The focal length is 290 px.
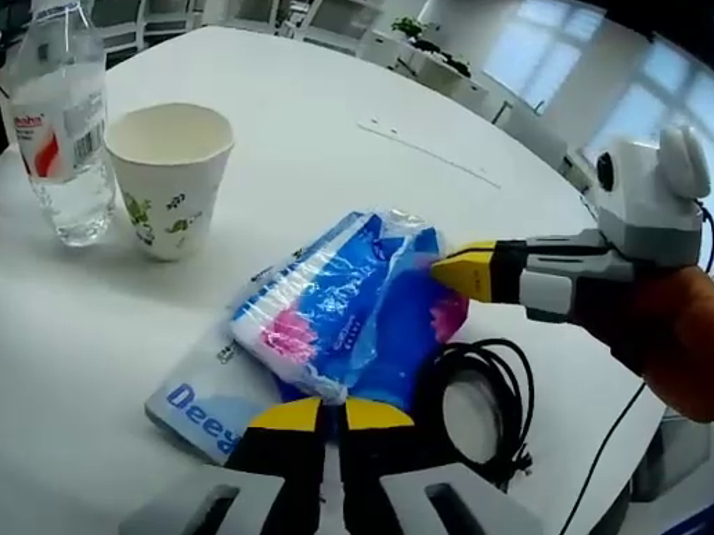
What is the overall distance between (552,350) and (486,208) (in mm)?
221

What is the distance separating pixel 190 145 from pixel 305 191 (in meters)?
0.119

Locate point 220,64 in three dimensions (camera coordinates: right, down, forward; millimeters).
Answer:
(-235, -368, 388)

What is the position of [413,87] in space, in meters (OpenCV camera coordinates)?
(0.180, -0.544, 0.757)

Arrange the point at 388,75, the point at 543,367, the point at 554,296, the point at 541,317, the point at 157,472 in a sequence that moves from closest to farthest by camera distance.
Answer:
1. the point at 157,472
2. the point at 554,296
3. the point at 541,317
4. the point at 543,367
5. the point at 388,75

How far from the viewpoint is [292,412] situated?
0.092 m

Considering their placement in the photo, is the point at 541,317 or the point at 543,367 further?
the point at 543,367

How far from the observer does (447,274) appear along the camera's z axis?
18.2 centimetres

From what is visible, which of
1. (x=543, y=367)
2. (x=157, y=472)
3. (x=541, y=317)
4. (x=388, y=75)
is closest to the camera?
(x=157, y=472)

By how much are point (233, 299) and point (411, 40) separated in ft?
12.214

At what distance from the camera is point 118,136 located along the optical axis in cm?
10.3

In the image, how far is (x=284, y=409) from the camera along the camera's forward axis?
0.092 metres

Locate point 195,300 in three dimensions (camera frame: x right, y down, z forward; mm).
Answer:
(-94, 19, 151)

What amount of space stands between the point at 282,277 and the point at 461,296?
0.413ft

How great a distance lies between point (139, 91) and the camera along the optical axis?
0.839 feet

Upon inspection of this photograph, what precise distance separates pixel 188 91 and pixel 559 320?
1.492ft

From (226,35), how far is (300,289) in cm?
83.2

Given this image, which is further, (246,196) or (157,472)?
(246,196)

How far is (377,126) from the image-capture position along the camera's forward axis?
411 mm

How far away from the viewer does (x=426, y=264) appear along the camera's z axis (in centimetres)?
18.9

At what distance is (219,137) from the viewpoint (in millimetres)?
136

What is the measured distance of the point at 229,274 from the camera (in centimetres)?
17.1
